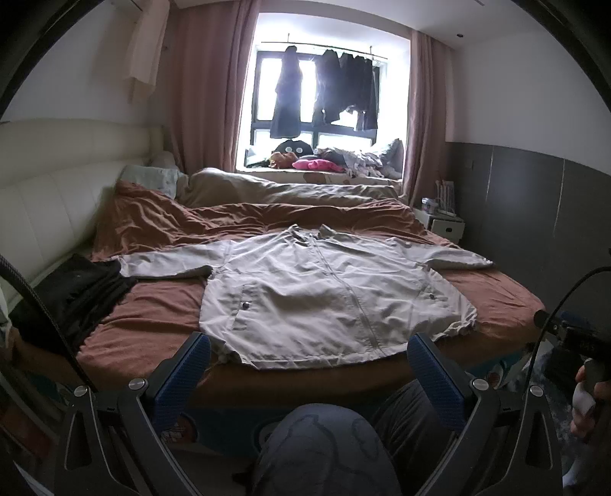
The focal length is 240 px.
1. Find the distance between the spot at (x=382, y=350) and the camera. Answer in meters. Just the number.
0.373
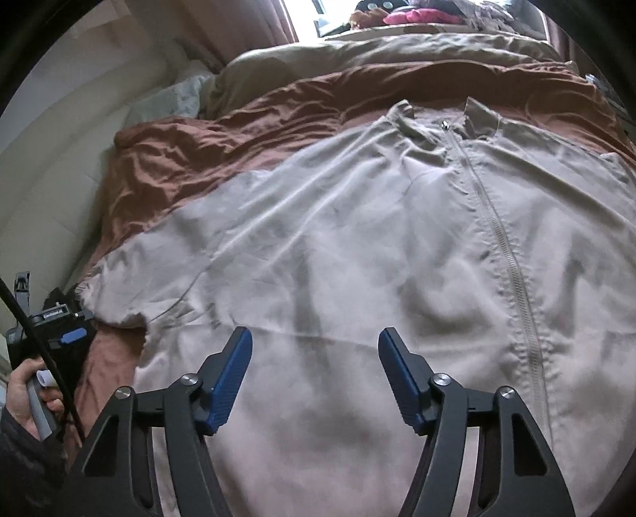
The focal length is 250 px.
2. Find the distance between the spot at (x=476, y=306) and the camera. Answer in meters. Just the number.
0.183
